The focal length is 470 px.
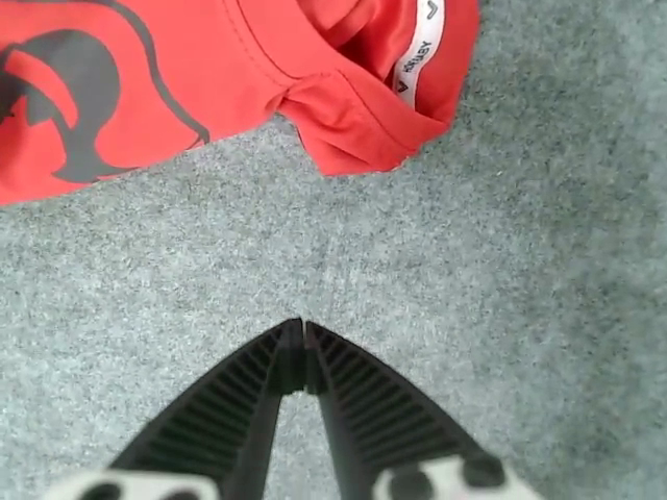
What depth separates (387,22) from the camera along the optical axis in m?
0.157

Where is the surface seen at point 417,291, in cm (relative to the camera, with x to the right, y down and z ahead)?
(4.1, 1.9, 22.5)

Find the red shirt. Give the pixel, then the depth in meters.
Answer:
[208,73], 0.155 meters

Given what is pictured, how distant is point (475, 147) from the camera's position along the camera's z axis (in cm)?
20.9

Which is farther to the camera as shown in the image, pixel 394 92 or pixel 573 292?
pixel 573 292

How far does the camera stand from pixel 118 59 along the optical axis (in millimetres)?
163

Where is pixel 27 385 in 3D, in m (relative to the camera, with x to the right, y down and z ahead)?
(-0.157, 0.070, 0.243)

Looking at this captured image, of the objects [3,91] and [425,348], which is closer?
[3,91]

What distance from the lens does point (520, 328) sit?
22.8 cm

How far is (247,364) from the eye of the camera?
11.2 centimetres

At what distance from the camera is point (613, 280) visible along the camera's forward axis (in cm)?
22.1

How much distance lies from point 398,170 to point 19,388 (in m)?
0.222

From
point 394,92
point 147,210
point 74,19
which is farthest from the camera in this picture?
point 147,210

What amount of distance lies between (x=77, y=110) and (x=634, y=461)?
0.304 m

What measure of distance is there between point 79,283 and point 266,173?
107 millimetres

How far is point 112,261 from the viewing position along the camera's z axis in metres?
0.226

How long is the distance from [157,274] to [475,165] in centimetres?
15.7

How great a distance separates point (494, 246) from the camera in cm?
21.9
